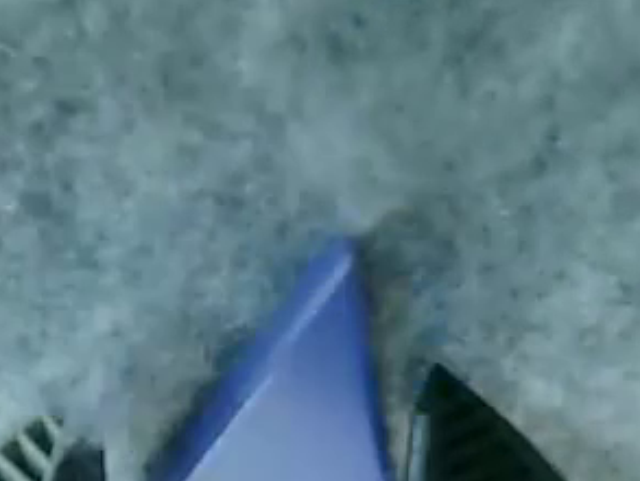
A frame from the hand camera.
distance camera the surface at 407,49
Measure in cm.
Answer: That's 9.9 centimeters.
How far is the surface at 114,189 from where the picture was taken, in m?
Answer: 0.101 meters from the camera.
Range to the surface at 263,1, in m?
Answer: I'd estimate 0.095 meters.
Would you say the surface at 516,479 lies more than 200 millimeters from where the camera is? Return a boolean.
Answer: False
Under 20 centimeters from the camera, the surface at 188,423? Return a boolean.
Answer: True
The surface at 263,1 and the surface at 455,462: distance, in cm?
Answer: Roughly 5.1 centimeters in a straight line.
